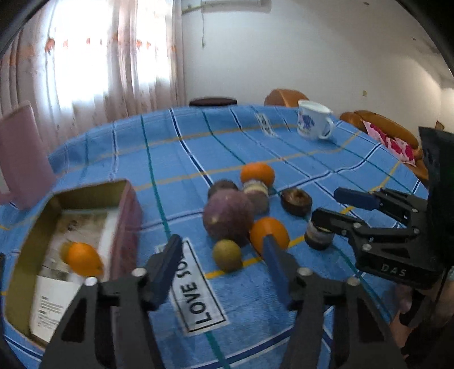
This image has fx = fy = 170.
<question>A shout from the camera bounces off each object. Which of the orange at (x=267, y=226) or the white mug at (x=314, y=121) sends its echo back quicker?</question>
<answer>the orange</answer>
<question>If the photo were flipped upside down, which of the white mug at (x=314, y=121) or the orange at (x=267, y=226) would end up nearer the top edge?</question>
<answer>the orange</answer>
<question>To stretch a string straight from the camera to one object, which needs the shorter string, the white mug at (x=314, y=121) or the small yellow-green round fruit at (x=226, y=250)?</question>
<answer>the small yellow-green round fruit</answer>
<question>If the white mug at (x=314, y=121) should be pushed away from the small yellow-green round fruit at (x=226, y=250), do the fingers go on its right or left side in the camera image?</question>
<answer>left</answer>
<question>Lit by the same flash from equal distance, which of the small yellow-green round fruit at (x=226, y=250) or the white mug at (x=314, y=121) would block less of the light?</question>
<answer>the small yellow-green round fruit</answer>
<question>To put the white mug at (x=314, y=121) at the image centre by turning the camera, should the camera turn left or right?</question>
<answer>right</answer>
